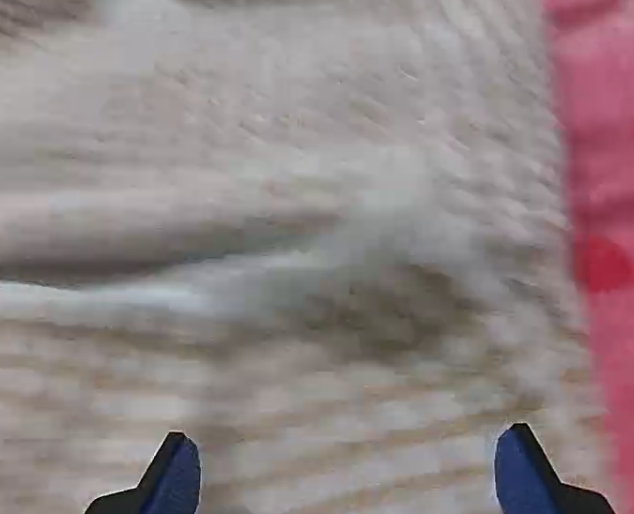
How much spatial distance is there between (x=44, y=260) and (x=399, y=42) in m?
0.156

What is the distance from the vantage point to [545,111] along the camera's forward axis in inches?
7.93

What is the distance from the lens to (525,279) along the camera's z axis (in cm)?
15.2

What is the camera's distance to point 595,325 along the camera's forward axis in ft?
0.541

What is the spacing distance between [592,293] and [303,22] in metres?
0.167

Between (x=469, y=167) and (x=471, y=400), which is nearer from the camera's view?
(x=471, y=400)

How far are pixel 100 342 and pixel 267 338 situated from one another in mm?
50

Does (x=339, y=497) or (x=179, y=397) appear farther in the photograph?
(x=179, y=397)

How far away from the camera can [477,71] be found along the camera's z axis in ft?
0.675

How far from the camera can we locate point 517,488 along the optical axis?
0.099 m

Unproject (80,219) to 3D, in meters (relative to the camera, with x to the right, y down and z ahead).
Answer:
(-0.077, -0.013, 0.178)

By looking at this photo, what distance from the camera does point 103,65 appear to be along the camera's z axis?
0.788ft

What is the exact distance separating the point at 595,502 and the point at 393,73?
0.542ft

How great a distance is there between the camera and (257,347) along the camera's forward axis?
6.09 inches

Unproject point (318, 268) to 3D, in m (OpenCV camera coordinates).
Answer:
(0.000, 0.003, 0.158)

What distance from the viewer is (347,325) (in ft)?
0.499

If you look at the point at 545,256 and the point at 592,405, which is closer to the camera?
the point at 592,405

